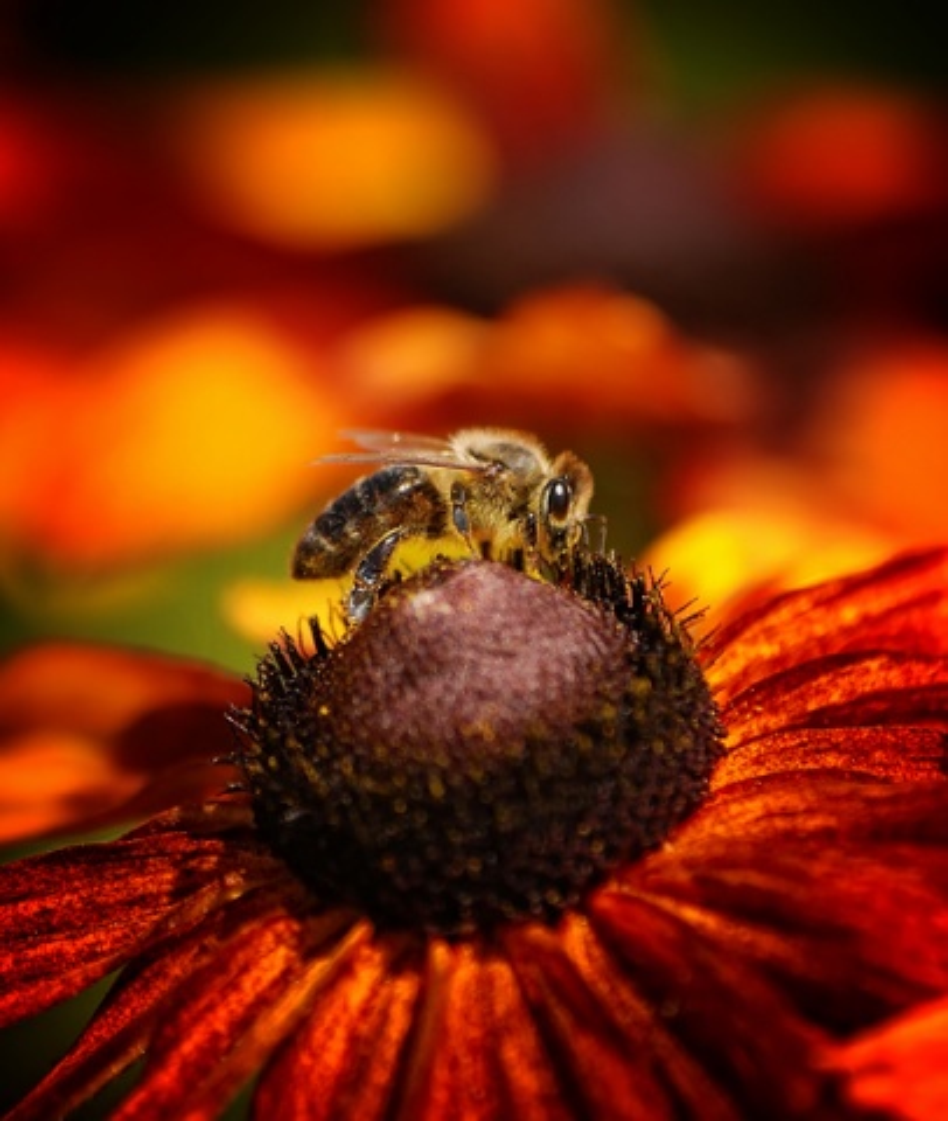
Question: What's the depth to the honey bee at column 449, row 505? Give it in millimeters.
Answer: Around 132 millimeters.

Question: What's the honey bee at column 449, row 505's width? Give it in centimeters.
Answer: Around 0.4 centimeters.

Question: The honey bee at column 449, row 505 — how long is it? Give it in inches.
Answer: Around 0.5 inches.

